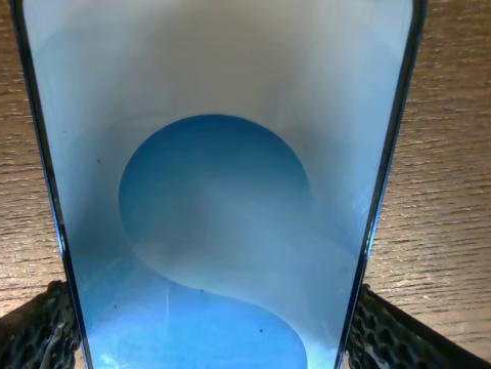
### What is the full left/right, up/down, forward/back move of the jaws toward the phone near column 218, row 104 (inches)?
0.0 inches to the right, 2.3 inches up, 0.2 inches back.

